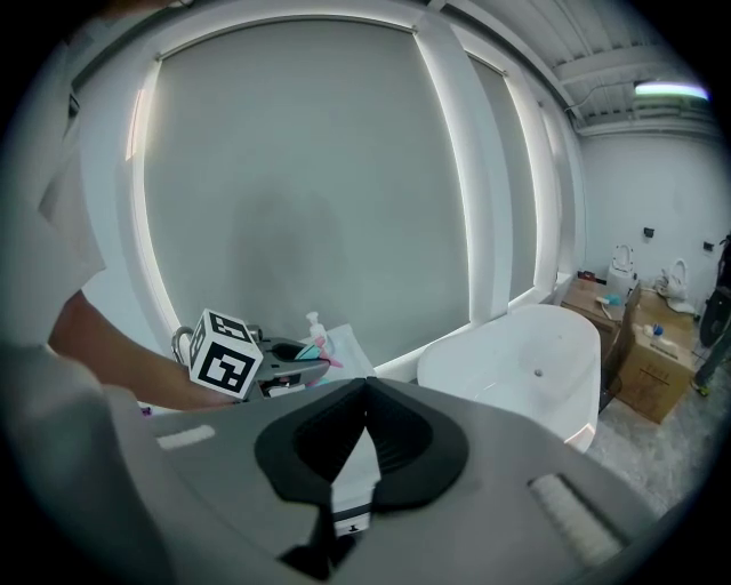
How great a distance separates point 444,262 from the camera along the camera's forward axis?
88.5cm

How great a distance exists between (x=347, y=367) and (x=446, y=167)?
1.038 metres

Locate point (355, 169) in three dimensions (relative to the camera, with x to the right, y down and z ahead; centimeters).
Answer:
(-4.4, -51.2, 63.1)

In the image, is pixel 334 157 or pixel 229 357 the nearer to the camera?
pixel 229 357

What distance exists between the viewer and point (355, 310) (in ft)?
2.605

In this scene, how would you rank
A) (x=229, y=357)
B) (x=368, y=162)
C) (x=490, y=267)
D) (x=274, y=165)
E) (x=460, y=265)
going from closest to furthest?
(x=229, y=357) < (x=274, y=165) < (x=368, y=162) < (x=490, y=267) < (x=460, y=265)

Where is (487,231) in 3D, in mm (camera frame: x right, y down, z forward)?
(628, -318, 765)

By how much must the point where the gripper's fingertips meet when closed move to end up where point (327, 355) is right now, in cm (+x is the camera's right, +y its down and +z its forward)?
(-6.1, 5.8, 18.0)

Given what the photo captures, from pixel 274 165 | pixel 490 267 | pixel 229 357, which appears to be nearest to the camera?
pixel 229 357

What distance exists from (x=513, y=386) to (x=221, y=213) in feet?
5.742

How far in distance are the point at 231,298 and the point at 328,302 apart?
0.414 m

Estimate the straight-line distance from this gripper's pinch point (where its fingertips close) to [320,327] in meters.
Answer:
0.461

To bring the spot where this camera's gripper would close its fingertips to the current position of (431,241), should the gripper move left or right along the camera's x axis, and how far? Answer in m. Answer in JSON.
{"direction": "right", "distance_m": 0.336}

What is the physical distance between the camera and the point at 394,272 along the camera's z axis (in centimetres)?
80.7

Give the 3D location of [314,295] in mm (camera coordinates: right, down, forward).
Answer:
(-220, 13, 716)

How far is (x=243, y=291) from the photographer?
0.617 meters

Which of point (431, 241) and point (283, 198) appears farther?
point (431, 241)

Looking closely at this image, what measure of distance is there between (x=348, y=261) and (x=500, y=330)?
3.161 feet

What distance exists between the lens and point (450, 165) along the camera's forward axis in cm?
74.8

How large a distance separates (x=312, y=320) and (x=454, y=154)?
1085 millimetres

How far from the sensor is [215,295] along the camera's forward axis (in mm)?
579

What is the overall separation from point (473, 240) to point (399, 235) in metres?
0.458

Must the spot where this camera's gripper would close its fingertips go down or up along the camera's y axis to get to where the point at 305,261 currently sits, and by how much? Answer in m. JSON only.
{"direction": "up", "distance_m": 0.179}

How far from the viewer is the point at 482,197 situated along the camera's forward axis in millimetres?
715

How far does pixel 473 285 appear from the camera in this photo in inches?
37.40

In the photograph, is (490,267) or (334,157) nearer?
(334,157)

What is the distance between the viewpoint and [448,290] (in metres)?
0.942
